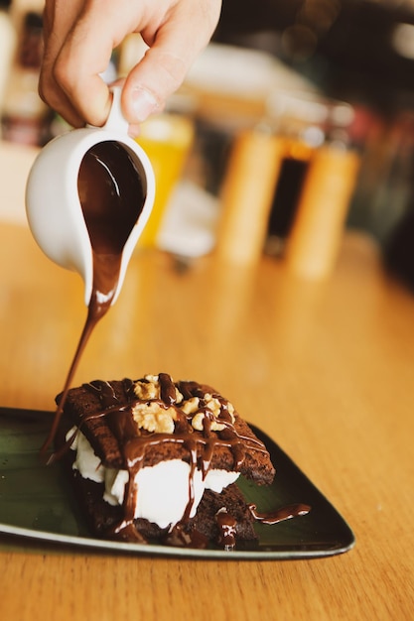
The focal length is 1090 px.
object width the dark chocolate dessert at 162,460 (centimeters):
9.0
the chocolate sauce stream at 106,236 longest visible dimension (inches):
5.4
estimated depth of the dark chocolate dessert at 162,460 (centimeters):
42.7
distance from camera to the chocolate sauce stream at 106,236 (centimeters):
46.6
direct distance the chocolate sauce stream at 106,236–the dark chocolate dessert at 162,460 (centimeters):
10.1
